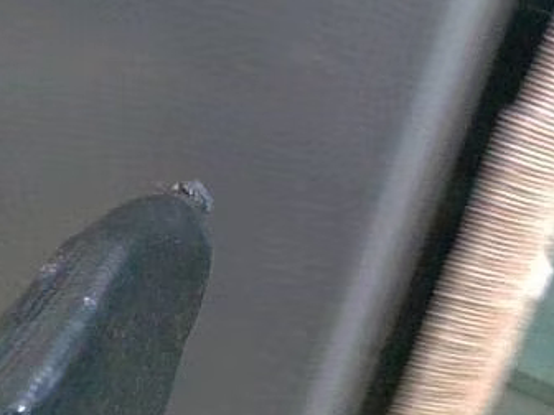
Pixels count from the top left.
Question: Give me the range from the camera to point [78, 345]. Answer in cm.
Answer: Approximately 6.5cm

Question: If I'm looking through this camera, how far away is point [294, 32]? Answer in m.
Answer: Approximately 0.144m

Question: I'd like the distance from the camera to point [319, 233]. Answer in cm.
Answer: Approximately 15.5cm

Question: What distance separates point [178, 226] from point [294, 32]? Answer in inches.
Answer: Approximately 2.7in

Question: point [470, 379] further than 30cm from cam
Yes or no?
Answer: No

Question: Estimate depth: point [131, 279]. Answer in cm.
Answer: Approximately 7.5cm

